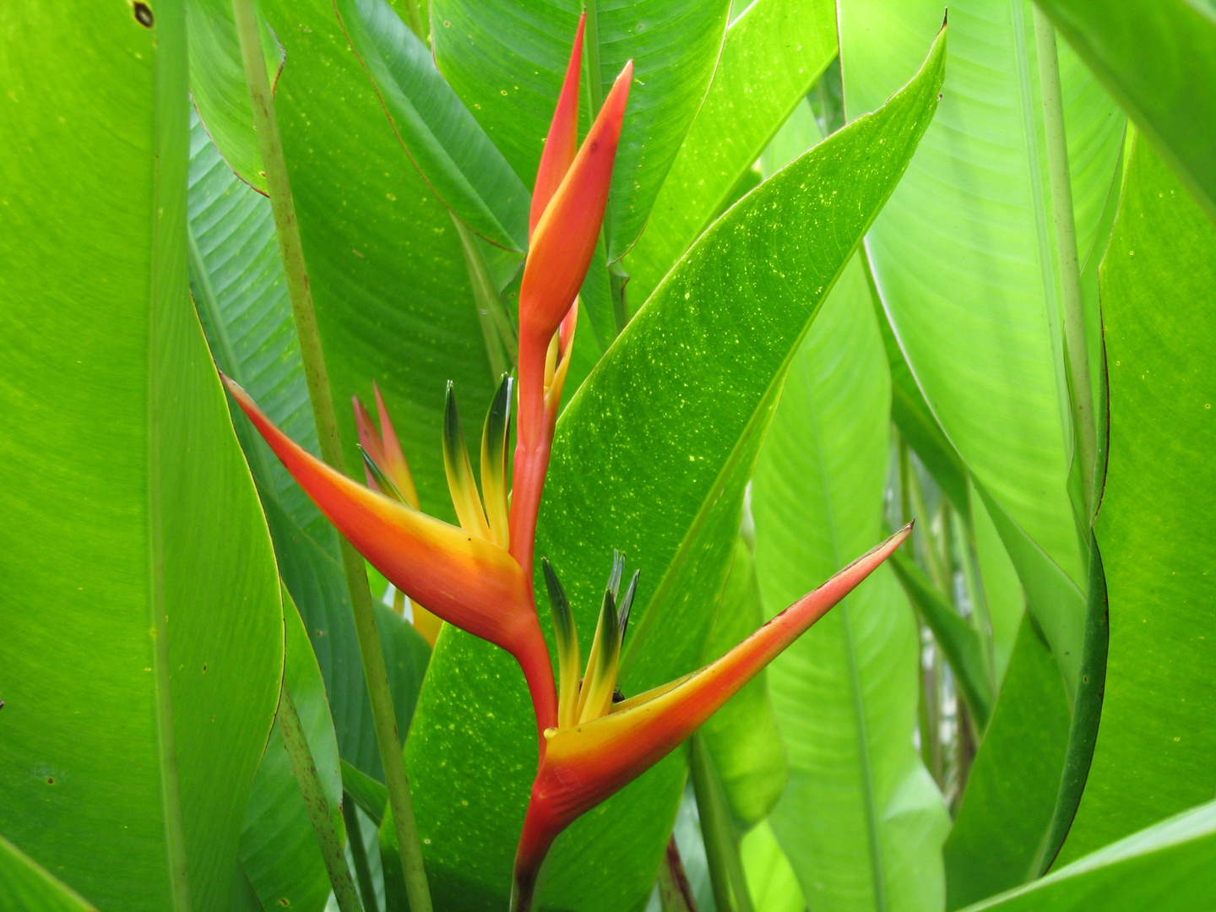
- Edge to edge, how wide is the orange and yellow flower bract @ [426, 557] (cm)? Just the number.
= 2.6
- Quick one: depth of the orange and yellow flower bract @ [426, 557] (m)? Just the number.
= 0.437
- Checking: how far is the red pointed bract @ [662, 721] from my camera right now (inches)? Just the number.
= 17.1
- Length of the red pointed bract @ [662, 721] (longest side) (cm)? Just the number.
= 16.2
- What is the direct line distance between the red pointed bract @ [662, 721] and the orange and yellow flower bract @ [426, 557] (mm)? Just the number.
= 90
